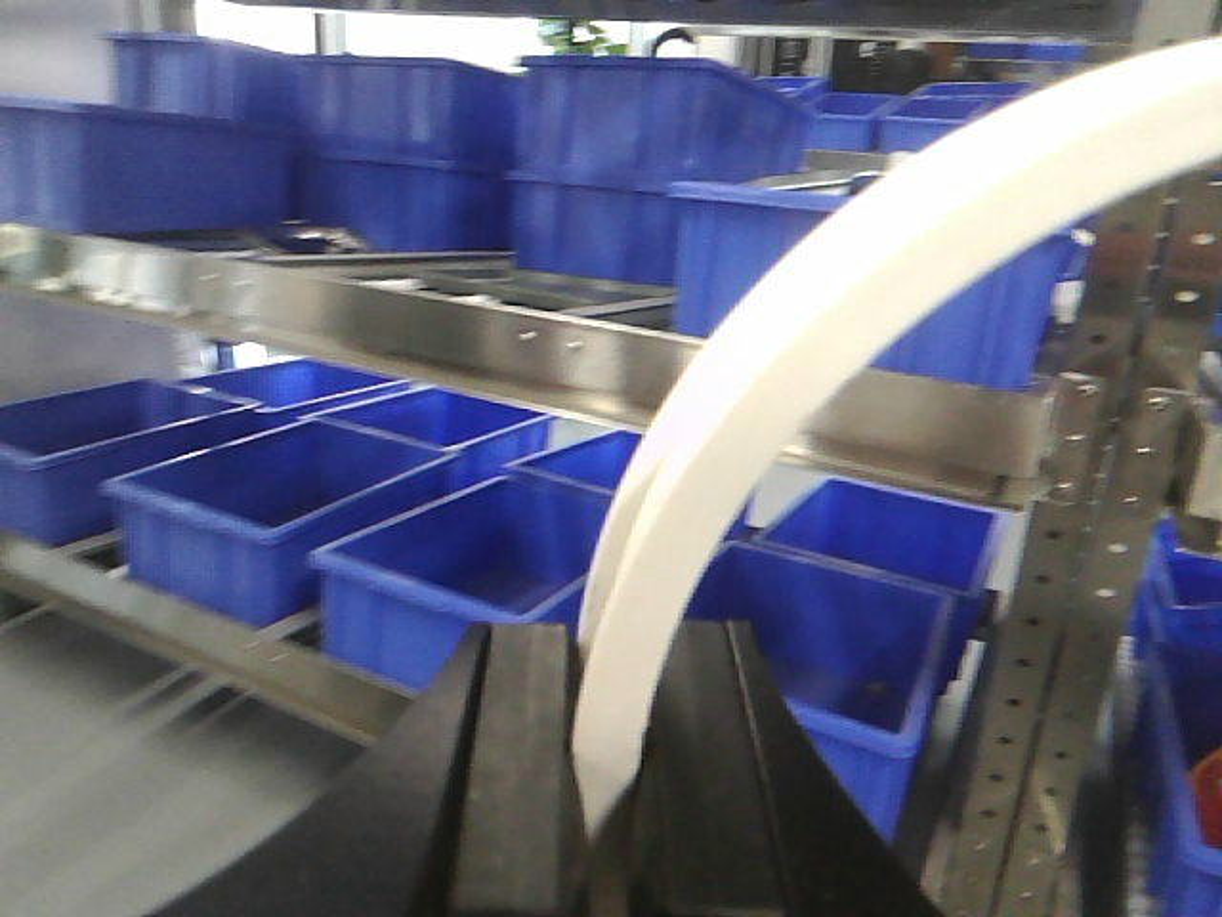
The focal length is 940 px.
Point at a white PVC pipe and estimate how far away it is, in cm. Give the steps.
Pixel: (802, 325)
Endpoints: (584, 656), (1141, 55)
Apparent size = √((1141 - 584)² + (656 - 55)²) = 819 px
Real size ≈ 7.0 cm
Depth = focal length × real size / apparent size = 940 × 7.0 / 819 = 8.0 cm
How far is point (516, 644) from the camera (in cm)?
10.2
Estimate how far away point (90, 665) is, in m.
2.208
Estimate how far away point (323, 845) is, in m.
0.069
